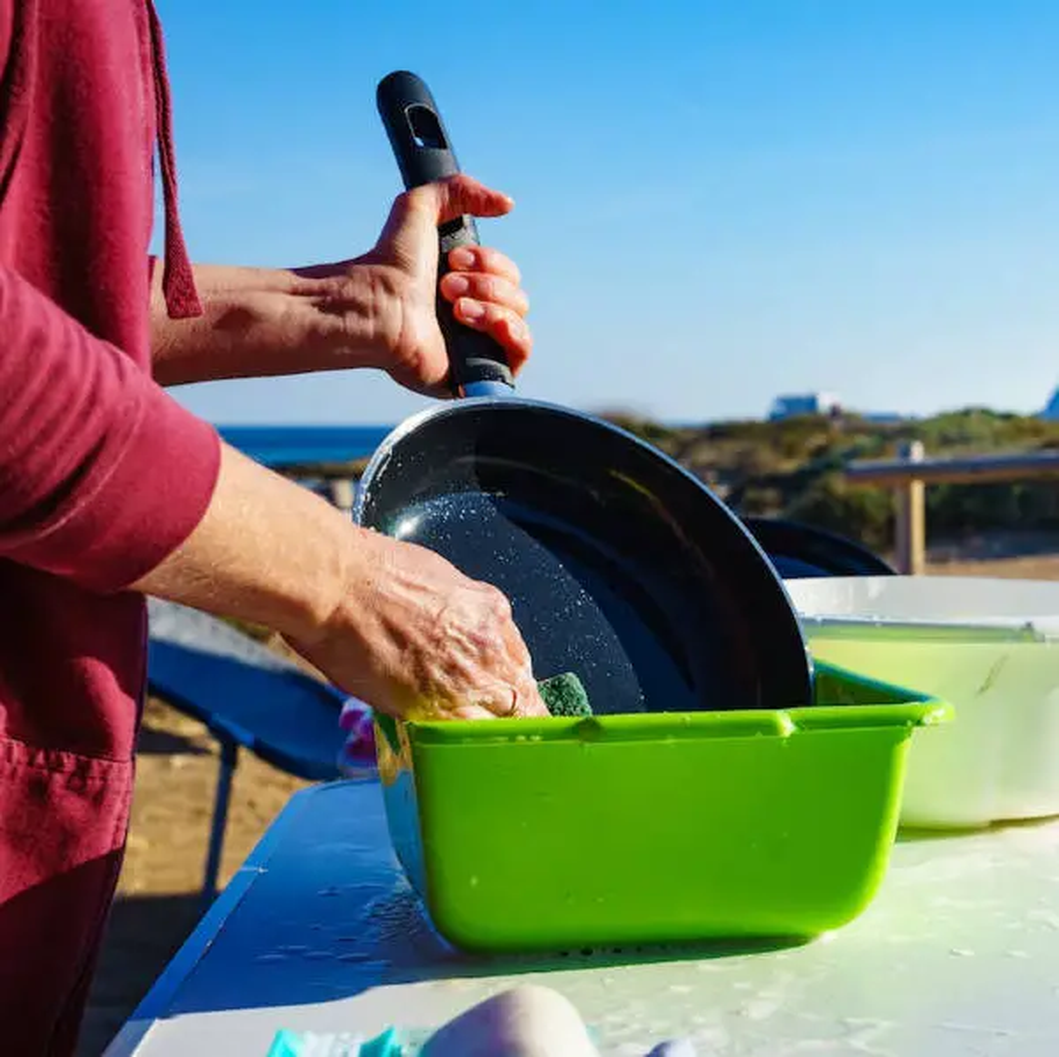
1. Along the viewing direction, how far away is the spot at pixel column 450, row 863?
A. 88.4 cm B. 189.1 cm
A. 88.4 cm
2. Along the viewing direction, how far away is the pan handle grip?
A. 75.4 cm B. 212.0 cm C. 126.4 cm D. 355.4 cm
C. 126.4 cm
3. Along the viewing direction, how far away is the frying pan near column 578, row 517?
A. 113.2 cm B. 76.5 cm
A. 113.2 cm
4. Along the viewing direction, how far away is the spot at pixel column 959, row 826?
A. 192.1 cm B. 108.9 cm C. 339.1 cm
B. 108.9 cm
